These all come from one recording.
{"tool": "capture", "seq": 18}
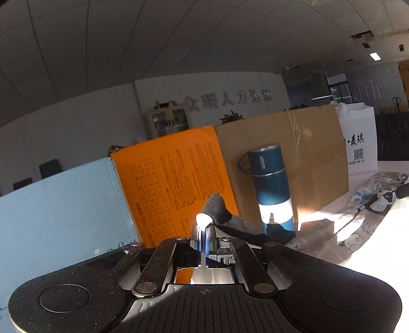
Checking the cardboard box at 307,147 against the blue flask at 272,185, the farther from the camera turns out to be the cardboard box.
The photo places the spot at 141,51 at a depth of 265.6 cm.
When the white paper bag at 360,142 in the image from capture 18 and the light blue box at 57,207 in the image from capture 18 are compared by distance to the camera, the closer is the light blue box.
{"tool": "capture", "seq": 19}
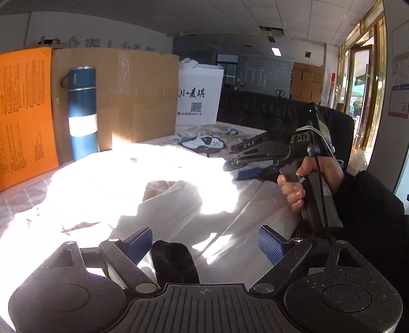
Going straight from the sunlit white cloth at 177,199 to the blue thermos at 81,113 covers 27.0 cm.
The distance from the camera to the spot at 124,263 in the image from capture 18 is 7.2 cm.
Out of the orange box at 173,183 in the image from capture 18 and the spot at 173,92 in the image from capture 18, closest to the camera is the orange box at 173,183 in the image from capture 18.
